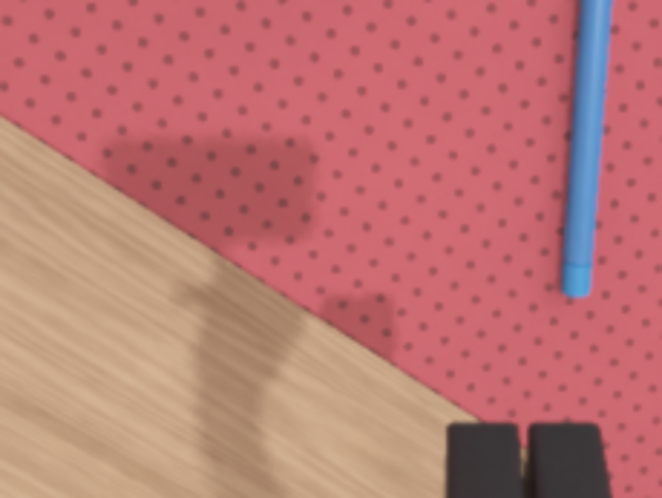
the pen @ (588, 113) depth value: 0.258 m
the spot at pixel (602, 18) depth value: 0.250 m
the spot at pixel (297, 64) depth value: 0.270 m
the spot at pixel (50, 142) depth value: 0.282 m
the spot at pixel (254, 392) depth value: 1.024 m
the spot at pixel (30, 251) depth value: 0.987 m
